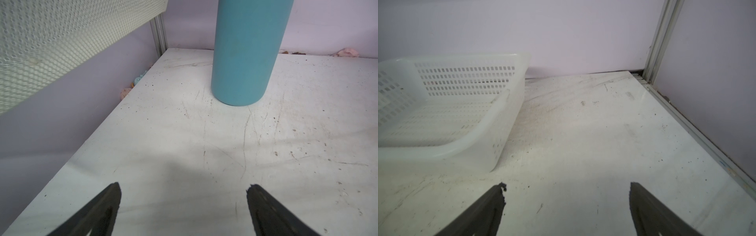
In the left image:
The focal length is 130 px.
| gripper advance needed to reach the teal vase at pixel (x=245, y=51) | 13 centimetres |
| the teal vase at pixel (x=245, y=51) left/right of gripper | Right |
